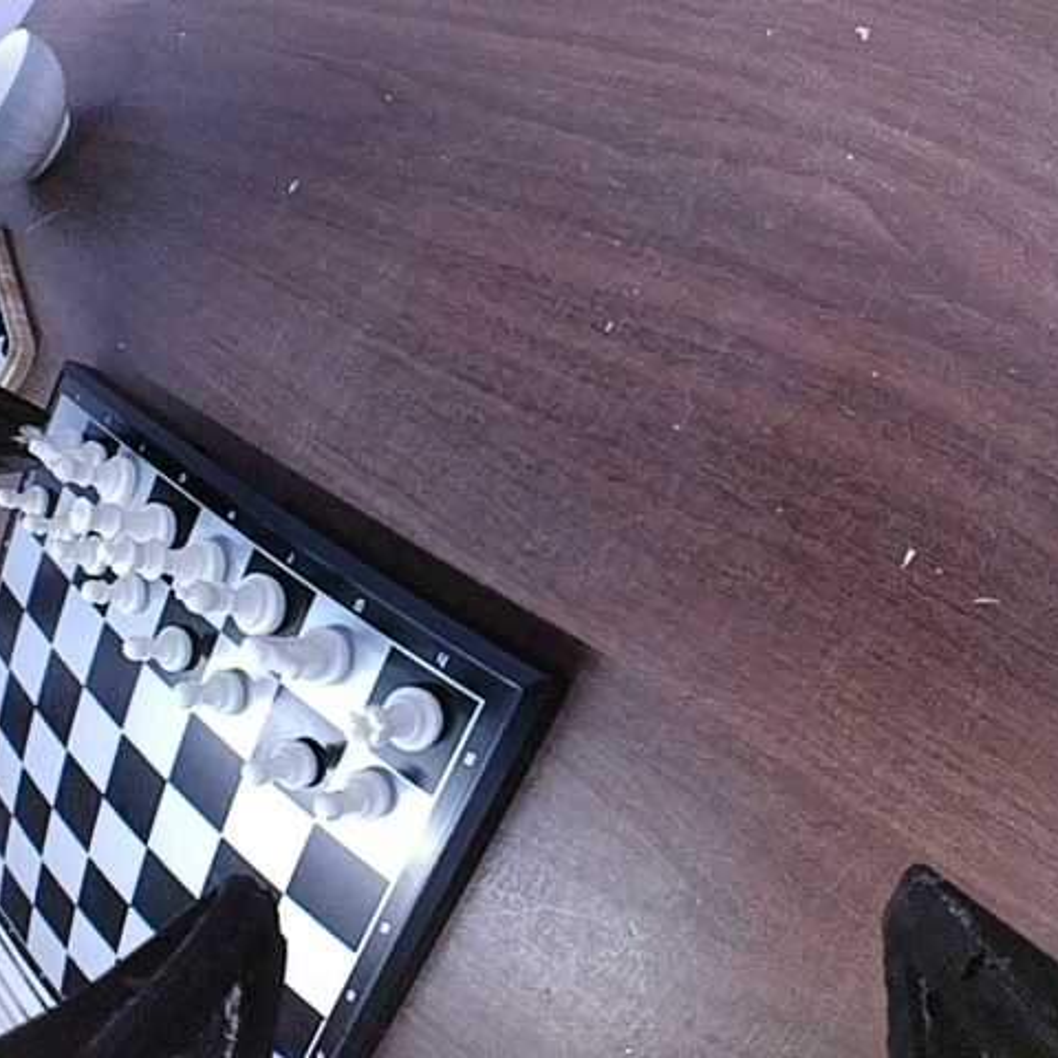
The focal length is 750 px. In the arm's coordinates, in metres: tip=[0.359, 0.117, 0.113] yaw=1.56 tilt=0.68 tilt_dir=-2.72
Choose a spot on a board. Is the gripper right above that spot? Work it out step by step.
Board: at (102, 810)
Spot straight below the gripper: (706, 800)
Offset right in the picture ~ -0.232 m
Offset up in the picture ~ -0.025 m
Picture right, in the arm's axes = (cos(yaw), sin(yaw)) = (cos(1.56), sin(1.56)) = (0.011, 1.000)
Picture up, in the arm's axes = (-sin(yaw), cos(yaw)) = (-1.000, 0.011)
Move = offset right * picture right + offset up * picture up = -0.232 * (0.011, 1.000) + (-0.025) * (-1.000, 0.011) = (0.022, -0.232) m
Target = tip + move = (0.359, 0.117) + (0.022, -0.232) = (0.381, -0.115) m
Distance to move = sqrt(0.022**2 + (-0.232)**2) = 0.233 m
Lined up (within 0.02 m)? 0.233 >= 0.02, so no
